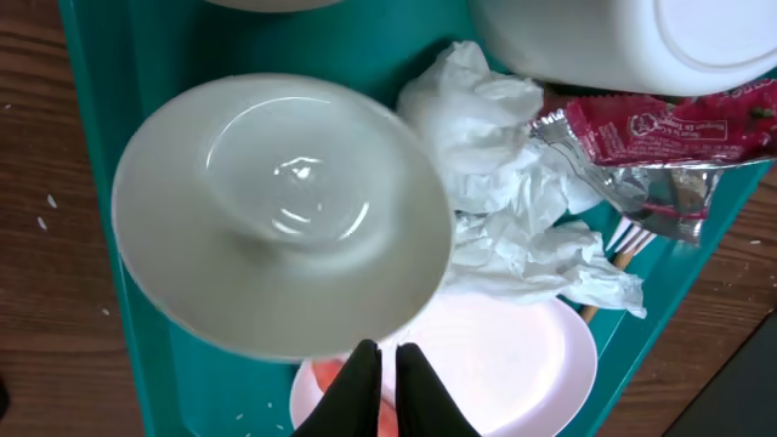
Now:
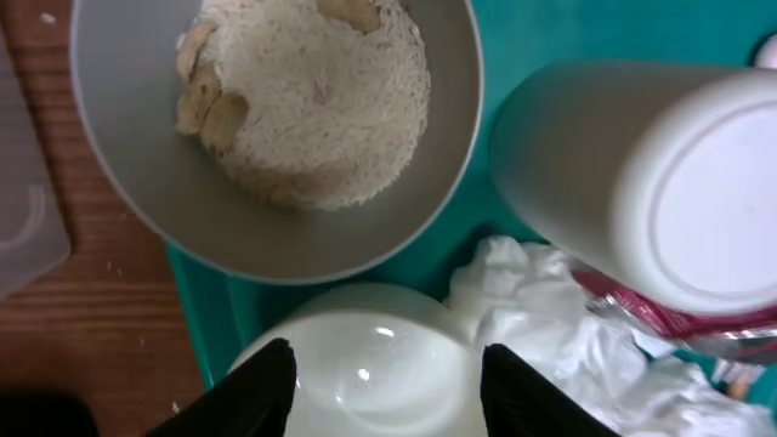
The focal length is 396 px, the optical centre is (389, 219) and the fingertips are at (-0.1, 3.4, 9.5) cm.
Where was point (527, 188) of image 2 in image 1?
out of view
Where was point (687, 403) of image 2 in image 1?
[583, 265]
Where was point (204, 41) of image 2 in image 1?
out of view
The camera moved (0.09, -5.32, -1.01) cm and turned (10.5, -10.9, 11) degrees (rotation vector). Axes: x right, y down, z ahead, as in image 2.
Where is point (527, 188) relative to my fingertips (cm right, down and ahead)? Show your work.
In image 1: out of view, so can't triangulate
Estimated depth ≈ 14.4 cm
Right of the camera = (x - centre x) * depth / focal length = (527 - 389) * 14.4 / 396 = 5.0 cm
Down from the camera = (y - centre y) * depth / focal length = (188 - 219) * 14.4 / 396 = -1.1 cm
Offset = (right, down, depth) - fingertips = (5.0, -1.1, 14.4) - (-0.1, 3.4, 9.5) = (5.1, -4.5, 4.9) cm
Is that point where the fingertips would close? no
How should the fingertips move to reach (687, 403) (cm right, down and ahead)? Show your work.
In image 1: (583, 265)
Lens distortion: small
With the camera's turn undone = (583, 265) rotated by (-10.5, 10.9, -11) degrees = (710, 299)
Disparity in y = 299 - 403 = -104 px
Pixels from centre = 299 - 219 = 80 px
Depth = (focal length * move down - pixels from centre * move ahead) / disparity = (396 * (-5.32) - 80 * (-1.01)) / (-104) = (-2106.72 - (-80.8)) / (-104) = -2025.92 / (-104) = 19.5 cm
Right of the camera ≈ 14.9 cm
Down from the camera ≈ 9.2 cm
Offset = (right, down, depth) - fingertips = (14.9, 9.2, 19.5) - (-0.1, 3.4, 9.5) = (15.0, 5.8, 10.0) cm
Is that point where the fingertips would close? no
